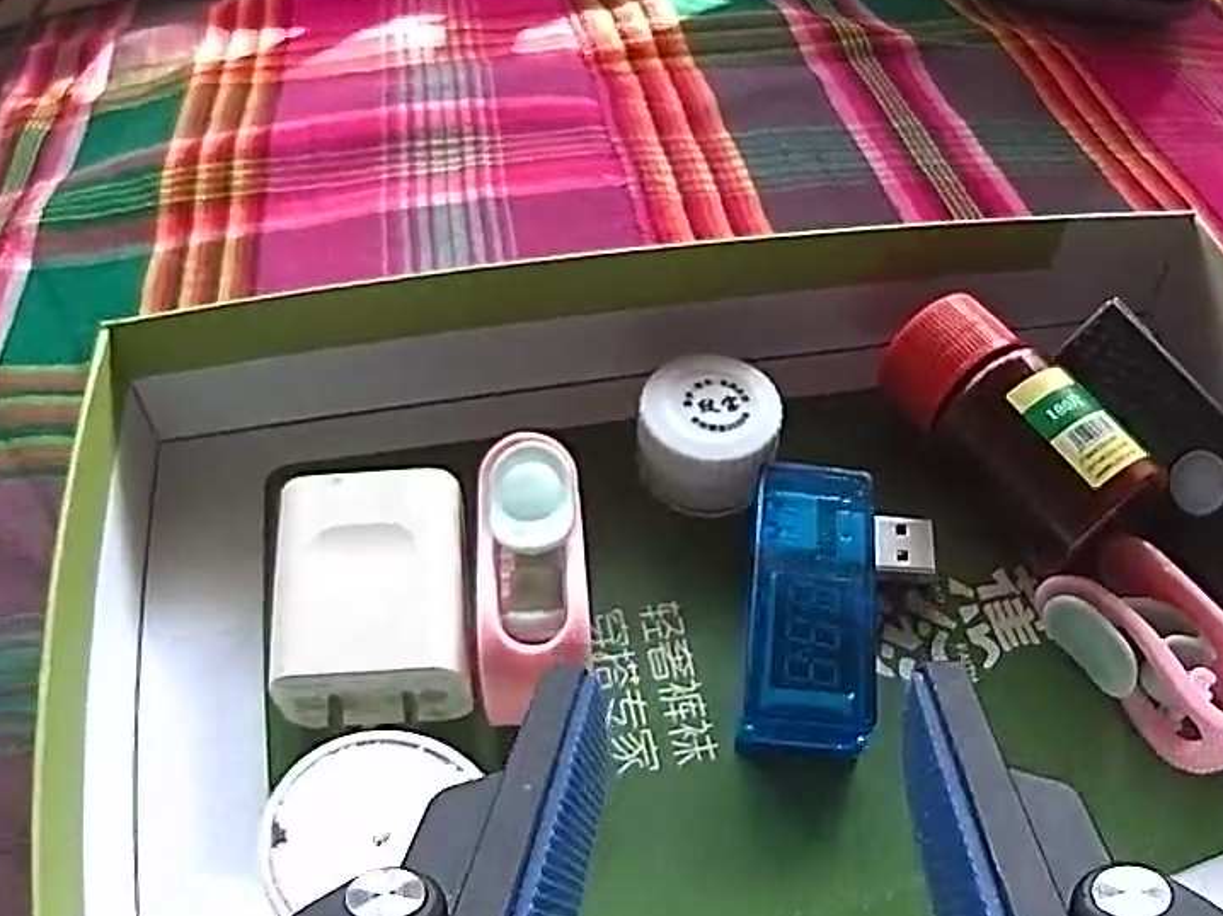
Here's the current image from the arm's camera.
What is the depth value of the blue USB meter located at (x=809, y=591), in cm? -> Approximately 17.8 cm.
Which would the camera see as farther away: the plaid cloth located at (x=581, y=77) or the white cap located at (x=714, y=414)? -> The plaid cloth is more distant.
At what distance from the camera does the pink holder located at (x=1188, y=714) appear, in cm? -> 17.7 cm from the camera.
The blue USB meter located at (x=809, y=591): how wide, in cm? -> I'd say 2.2 cm.
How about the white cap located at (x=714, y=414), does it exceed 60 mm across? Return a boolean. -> False
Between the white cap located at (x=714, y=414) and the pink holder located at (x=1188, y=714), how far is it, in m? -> My estimate is 0.105 m.
